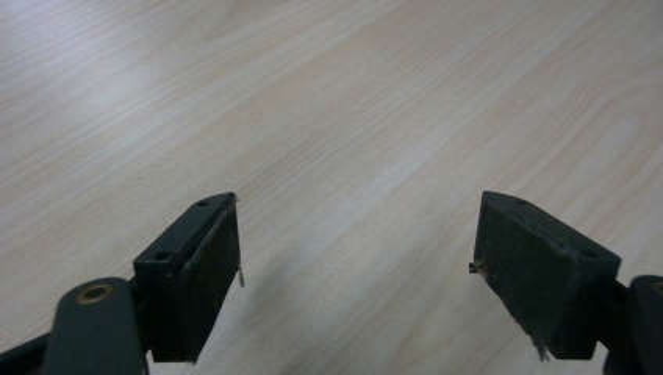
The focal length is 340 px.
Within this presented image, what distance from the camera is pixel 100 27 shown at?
0.193 meters

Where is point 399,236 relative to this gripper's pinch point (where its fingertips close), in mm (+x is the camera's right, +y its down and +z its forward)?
(15, 11, 11)

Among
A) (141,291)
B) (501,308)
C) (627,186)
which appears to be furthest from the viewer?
(627,186)

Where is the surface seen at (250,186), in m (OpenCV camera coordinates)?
(-0.032, 0.000, 0.137)

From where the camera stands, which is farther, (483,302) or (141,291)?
(483,302)

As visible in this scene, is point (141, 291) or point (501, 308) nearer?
point (141, 291)

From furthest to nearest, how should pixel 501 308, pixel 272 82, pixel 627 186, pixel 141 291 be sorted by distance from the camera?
pixel 272 82 → pixel 627 186 → pixel 501 308 → pixel 141 291

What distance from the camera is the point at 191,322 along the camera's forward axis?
0.067 metres

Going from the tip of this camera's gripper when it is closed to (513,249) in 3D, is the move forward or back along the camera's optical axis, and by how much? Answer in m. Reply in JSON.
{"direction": "back", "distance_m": 0.034}

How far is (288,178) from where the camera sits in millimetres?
138

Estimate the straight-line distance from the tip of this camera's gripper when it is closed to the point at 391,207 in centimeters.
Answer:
2.2

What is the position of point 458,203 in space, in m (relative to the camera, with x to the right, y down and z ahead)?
(0.049, 0.006, 0.131)

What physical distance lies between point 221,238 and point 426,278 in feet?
0.233

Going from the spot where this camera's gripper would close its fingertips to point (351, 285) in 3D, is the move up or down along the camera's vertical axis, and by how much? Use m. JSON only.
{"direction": "down", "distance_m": 0.026}

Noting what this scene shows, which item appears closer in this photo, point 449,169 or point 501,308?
point 501,308

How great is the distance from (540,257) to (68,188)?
0.167m

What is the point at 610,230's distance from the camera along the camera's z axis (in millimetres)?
124

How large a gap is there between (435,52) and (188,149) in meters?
0.130

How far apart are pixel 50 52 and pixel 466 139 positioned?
0.220 m

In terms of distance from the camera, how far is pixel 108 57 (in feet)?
0.589

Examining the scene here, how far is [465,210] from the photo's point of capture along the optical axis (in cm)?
13.0

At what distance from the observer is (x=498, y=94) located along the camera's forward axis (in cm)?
15.9

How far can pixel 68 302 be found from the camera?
0.193ft

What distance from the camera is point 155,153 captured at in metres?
0.146

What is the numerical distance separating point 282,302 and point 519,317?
0.071m

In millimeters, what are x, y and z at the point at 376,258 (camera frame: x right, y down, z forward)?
(16, 25, 121)
